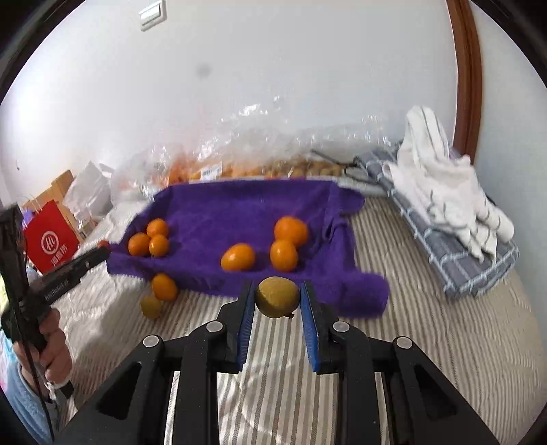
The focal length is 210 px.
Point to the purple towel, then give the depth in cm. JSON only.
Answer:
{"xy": [239, 205], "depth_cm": 36.0}

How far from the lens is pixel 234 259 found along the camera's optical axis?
236mm

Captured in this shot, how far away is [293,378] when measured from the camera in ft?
0.505

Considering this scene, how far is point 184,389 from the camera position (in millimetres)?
45

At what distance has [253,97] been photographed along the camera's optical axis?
1.372ft

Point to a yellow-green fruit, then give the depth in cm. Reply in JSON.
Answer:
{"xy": [278, 297], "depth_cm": 10.9}

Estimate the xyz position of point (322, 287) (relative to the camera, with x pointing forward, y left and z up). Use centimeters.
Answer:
(18.9, -4.2, -5.0)

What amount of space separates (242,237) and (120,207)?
1.362 ft

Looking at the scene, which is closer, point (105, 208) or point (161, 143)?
point (161, 143)

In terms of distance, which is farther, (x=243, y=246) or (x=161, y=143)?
(x=161, y=143)

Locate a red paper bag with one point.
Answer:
[51, 240]

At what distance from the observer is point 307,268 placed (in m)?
0.239

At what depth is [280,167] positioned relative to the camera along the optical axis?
0.411 m

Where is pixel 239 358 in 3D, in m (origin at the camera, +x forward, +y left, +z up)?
(0.067, 0.014, -0.046)

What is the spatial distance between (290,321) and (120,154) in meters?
0.746

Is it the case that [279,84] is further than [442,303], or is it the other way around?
[279,84]

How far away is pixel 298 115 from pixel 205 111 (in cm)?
23.3

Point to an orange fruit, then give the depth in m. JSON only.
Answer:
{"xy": [164, 287], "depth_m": 0.218}

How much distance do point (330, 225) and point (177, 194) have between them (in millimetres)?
305

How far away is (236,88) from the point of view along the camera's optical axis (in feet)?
1.327

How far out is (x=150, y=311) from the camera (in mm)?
199
